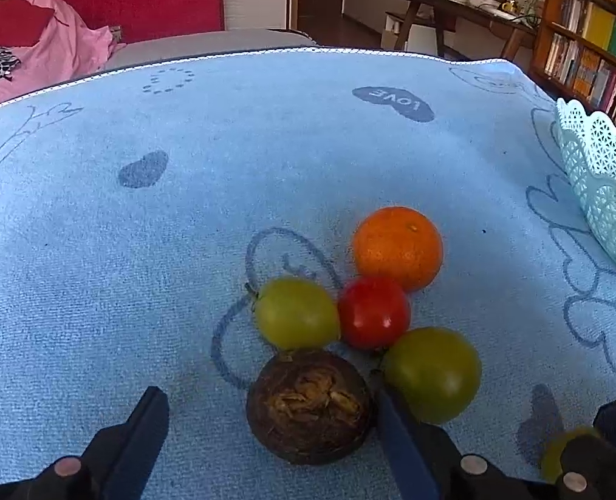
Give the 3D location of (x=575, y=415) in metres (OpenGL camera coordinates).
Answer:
(0.125, -0.069, -0.125)

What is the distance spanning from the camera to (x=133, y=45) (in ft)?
5.602

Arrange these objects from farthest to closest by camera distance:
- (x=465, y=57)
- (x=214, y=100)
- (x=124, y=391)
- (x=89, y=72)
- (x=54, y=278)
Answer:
(x=465, y=57) → (x=89, y=72) → (x=214, y=100) → (x=54, y=278) → (x=124, y=391)

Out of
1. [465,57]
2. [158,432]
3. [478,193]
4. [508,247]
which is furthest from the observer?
[465,57]

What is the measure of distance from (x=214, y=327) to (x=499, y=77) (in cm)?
48.4

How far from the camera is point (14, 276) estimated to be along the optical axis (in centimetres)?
14.3

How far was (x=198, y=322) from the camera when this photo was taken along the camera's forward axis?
0.142 meters

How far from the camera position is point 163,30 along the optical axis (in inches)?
91.92

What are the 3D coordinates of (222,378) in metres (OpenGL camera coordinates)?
(-0.031, -0.047, -0.128)

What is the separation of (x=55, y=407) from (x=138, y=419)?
56 mm

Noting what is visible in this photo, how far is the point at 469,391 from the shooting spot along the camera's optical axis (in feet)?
0.360

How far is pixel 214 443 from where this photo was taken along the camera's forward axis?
111mm

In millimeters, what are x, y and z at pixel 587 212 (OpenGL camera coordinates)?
(185, 31, -196)

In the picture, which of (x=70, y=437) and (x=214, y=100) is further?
(x=214, y=100)

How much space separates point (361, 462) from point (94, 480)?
0.284 feet

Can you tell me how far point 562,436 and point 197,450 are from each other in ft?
0.494

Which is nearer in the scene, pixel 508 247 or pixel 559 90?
pixel 508 247

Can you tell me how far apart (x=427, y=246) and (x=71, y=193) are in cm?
19.2

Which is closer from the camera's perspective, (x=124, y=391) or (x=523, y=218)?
(x=124, y=391)

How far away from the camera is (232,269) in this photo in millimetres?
162

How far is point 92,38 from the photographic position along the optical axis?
1.450m

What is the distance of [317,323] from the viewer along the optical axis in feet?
0.415

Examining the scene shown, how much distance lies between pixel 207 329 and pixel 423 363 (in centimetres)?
8.2
